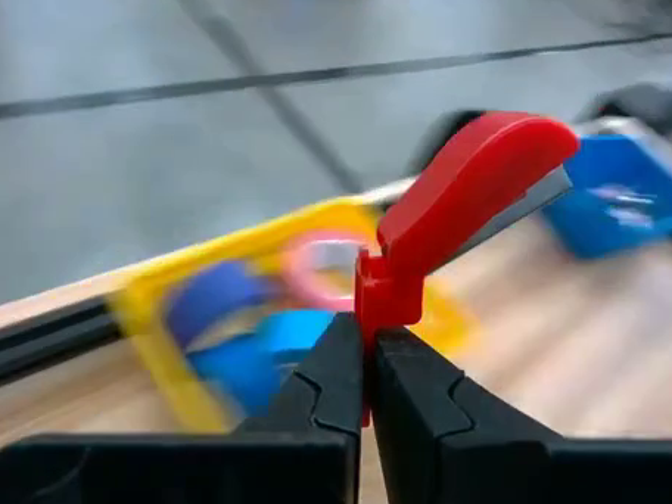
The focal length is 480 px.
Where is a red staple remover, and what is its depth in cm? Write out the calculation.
Position in the image: (470, 179)
Edge pixels: (357, 312), (538, 117)
Apparent size = sqrt((538 - 357)^2 + (312 - 117)^2) = 266 px
True size ≈ 4.8 cm
Depth = focal length * true size / apparent size = 480 * 4.8 / 266 = 8.7 cm
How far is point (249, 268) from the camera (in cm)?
24.8
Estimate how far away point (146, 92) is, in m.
1.789
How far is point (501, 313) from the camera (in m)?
0.361
